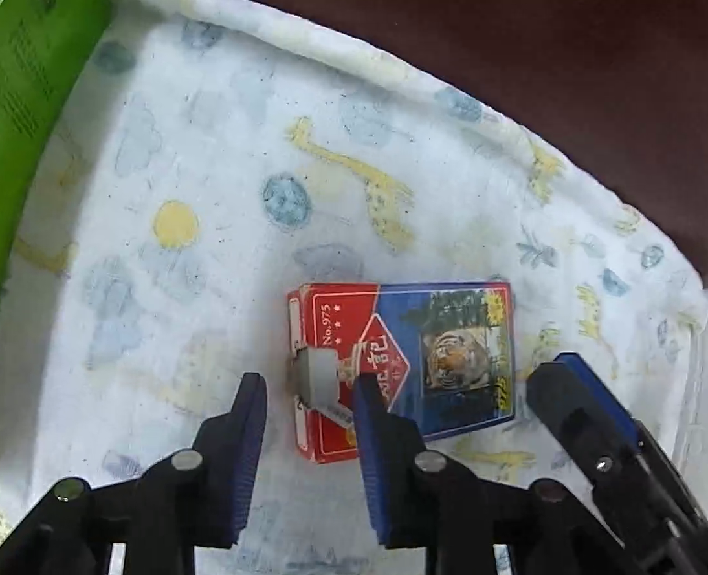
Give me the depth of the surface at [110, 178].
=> Somewhere near 137 millimetres.
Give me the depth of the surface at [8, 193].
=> Somewhere near 104 millimetres.
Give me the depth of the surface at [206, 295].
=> Somewhere near 146 millimetres.
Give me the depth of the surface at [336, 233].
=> Somewhere near 167 millimetres.
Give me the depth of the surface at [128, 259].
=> Somewhere near 136 millimetres.
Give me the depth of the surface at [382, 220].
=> Somewhere near 173 millimetres.
